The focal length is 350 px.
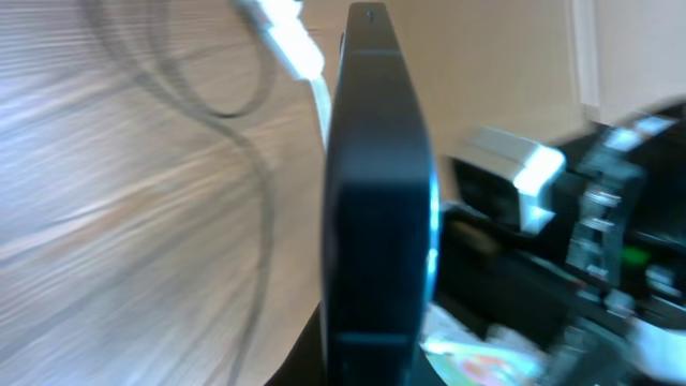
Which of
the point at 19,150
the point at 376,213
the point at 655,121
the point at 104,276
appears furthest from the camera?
the point at 104,276

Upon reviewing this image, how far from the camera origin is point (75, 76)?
1.086 feet

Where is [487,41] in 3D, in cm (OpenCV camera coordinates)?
(33.9, -36.0, 81.8)

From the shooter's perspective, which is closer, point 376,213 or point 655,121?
point 376,213

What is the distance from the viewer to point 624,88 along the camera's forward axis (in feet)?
2.424

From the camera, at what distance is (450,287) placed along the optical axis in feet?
0.708

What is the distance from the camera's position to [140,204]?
1.218 feet

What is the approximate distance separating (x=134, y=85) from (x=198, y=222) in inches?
6.67

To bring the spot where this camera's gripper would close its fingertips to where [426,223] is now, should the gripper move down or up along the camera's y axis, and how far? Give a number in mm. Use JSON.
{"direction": "up", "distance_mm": 30}

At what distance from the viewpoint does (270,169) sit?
0.539 meters

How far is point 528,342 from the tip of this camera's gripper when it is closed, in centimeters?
13.4

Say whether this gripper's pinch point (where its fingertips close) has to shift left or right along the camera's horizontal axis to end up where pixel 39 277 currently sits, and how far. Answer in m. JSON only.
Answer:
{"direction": "left", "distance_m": 0.260}

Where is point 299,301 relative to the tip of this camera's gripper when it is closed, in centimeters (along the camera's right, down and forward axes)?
(-7.1, 14.2, 47.1)

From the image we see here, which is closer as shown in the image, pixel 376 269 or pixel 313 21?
pixel 376 269

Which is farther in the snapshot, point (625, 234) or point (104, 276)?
point (104, 276)

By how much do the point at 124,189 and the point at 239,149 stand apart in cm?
16.5

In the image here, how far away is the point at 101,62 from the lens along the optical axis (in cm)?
35.1

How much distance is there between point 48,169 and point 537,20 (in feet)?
2.942

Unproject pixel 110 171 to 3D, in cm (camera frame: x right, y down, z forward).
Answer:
(-23.6, -2.3, 35.0)

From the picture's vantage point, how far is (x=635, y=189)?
0.181 metres

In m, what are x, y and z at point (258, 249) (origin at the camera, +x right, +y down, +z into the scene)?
(-0.123, 0.080, 0.504)

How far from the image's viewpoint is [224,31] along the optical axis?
1.597 ft

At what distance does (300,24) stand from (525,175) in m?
0.596

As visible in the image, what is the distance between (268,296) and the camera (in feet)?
1.679

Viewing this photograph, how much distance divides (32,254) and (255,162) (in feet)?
0.908

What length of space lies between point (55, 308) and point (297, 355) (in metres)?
0.345

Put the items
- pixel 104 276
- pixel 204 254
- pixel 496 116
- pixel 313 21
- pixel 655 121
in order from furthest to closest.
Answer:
pixel 496 116 > pixel 313 21 > pixel 204 254 > pixel 104 276 > pixel 655 121
